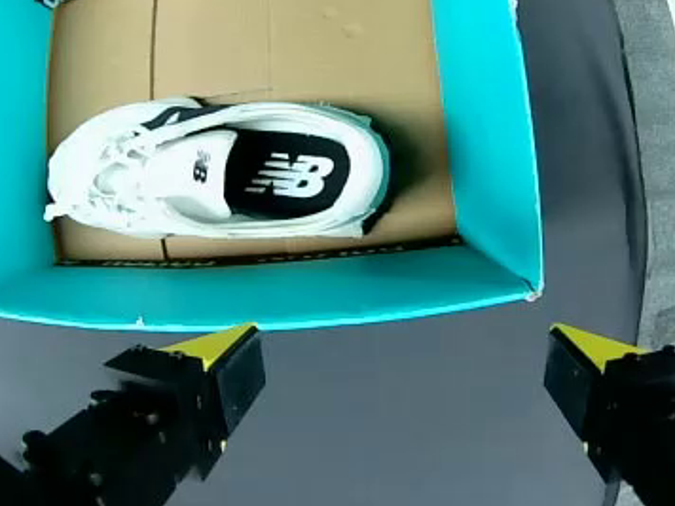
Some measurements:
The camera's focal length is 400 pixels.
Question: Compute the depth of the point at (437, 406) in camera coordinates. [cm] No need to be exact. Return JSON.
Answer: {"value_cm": 35}

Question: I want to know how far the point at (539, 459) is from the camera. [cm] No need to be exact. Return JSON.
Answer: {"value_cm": 36}

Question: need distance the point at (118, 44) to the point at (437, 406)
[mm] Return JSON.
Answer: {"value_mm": 454}

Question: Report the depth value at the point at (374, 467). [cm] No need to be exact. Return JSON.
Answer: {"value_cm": 37}

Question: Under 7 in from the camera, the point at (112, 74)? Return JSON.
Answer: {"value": false}

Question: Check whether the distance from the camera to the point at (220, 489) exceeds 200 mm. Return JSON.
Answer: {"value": true}

